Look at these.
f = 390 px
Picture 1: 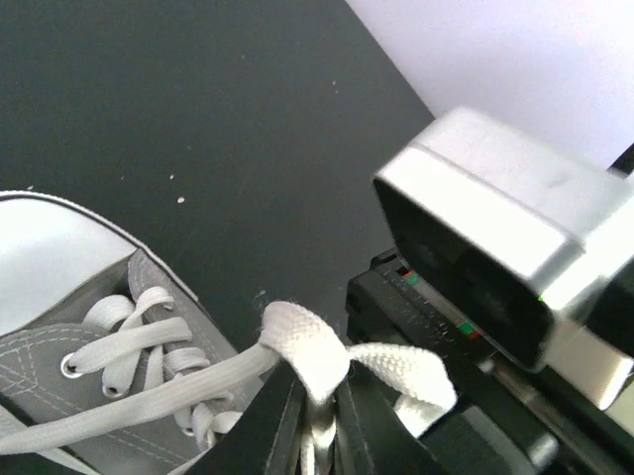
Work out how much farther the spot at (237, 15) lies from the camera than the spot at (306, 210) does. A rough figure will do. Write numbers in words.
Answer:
seven centimetres
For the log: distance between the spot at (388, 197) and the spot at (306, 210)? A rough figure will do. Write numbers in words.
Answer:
twenty-six centimetres
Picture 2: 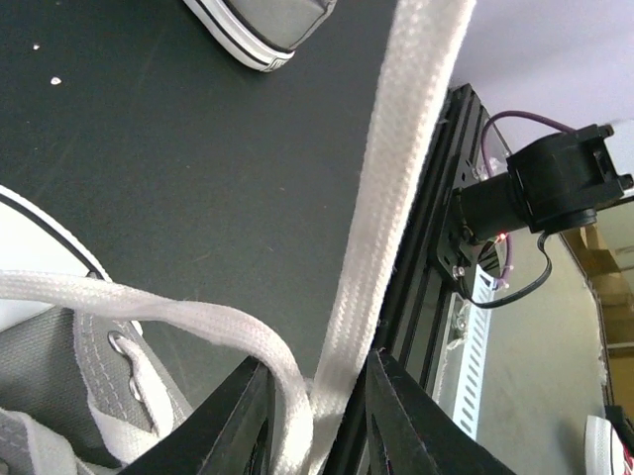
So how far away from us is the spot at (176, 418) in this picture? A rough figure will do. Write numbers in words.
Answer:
thirteen centimetres
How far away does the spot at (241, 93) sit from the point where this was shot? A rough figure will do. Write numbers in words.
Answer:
twenty-seven centimetres
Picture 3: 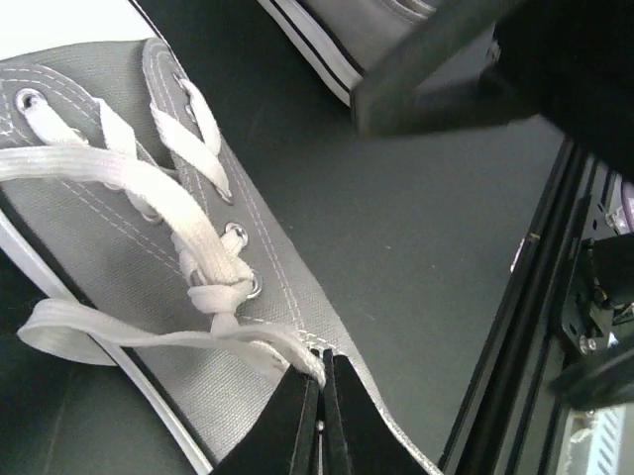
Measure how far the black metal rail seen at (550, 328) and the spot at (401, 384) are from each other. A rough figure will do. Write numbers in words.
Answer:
seventeen centimetres
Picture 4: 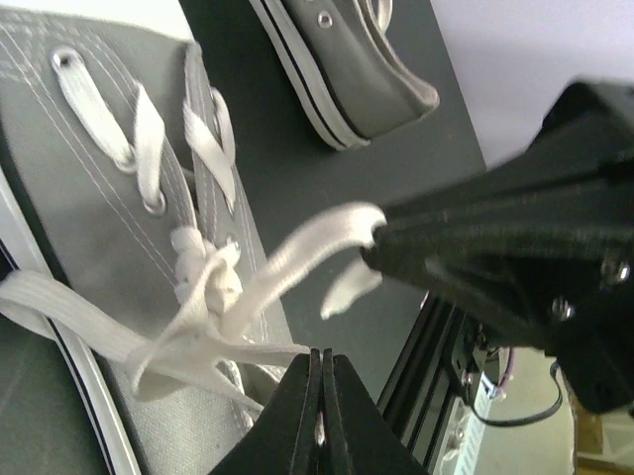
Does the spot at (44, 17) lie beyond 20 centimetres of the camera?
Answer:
no
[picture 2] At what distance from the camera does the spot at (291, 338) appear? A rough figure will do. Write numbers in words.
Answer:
twenty-four centimetres
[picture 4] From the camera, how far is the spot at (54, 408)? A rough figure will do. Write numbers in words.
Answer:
thirteen centimetres
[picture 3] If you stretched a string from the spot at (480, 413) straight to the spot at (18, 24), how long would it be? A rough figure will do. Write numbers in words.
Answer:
thirty centimetres
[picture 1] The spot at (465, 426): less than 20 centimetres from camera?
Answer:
yes
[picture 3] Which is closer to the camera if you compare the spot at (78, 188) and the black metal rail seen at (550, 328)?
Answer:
the spot at (78, 188)
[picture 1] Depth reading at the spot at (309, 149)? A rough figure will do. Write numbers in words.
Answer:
thirty-seven centimetres
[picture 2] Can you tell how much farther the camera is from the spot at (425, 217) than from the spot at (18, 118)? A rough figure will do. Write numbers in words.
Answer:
twenty-two centimetres
